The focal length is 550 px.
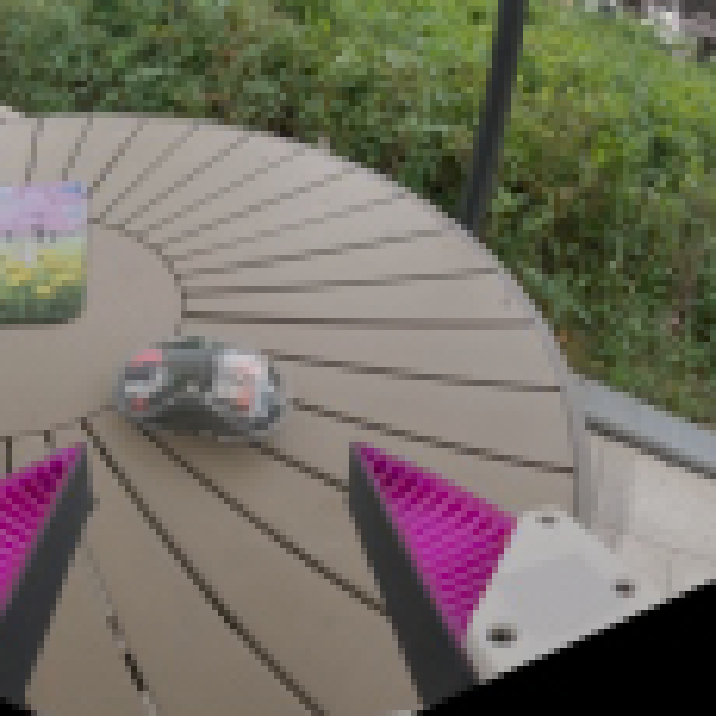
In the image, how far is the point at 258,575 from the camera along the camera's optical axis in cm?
25.1

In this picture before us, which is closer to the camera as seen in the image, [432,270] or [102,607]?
[102,607]

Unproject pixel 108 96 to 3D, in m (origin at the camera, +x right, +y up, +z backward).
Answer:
(-1.094, 1.165, -2.060)

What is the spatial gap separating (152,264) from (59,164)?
8.93 inches

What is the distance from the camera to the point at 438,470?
32.3cm

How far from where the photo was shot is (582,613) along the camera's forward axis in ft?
0.277

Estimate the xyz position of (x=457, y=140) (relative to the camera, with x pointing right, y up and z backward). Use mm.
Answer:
(323, 629, -1532)

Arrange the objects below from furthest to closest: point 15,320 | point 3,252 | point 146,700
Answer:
point 3,252 → point 15,320 → point 146,700

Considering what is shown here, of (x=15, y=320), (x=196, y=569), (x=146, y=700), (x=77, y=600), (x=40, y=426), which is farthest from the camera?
(x=15, y=320)

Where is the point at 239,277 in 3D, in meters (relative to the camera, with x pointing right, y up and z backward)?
(-0.093, 0.064, -0.423)

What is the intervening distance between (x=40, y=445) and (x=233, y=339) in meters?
0.151

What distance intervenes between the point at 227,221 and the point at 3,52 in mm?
2558

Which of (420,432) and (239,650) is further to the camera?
(420,432)

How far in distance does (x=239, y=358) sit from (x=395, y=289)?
182 millimetres

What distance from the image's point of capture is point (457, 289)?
468 millimetres

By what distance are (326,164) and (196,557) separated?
0.493 meters

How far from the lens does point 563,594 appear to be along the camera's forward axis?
9.1 centimetres

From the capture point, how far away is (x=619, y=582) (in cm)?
9.2

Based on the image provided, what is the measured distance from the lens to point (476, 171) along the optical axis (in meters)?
0.966

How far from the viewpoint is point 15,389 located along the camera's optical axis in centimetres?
29.1

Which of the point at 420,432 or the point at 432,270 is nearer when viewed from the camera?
the point at 420,432

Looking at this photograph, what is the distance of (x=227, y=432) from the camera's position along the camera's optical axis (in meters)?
0.301

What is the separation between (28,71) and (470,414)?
2676 millimetres
